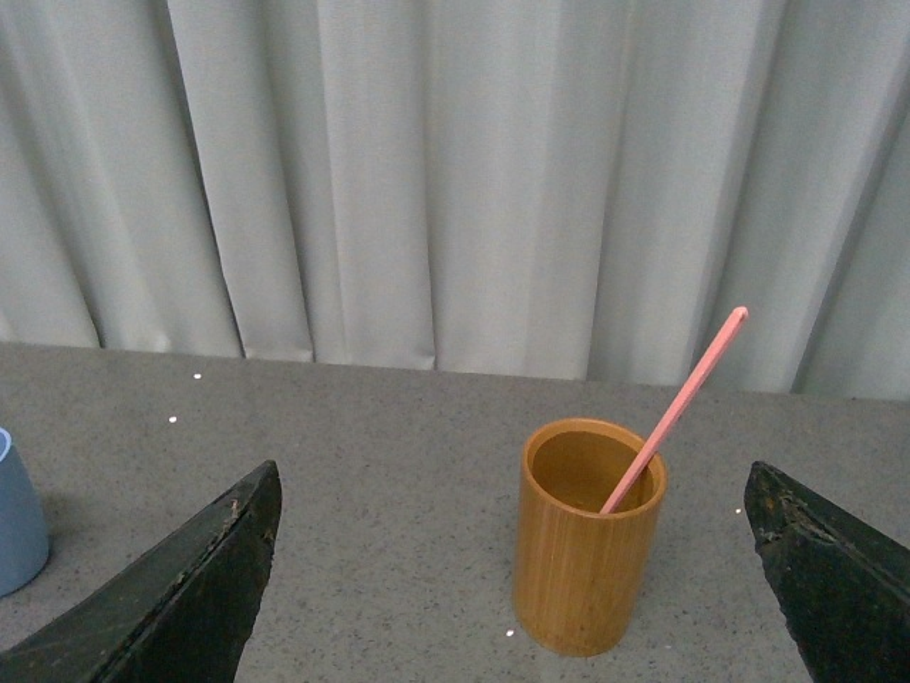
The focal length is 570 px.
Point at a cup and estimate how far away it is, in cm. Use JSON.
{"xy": [579, 555], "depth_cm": 31.1}
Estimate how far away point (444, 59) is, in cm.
50.2
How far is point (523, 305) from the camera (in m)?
0.584
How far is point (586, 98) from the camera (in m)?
0.480
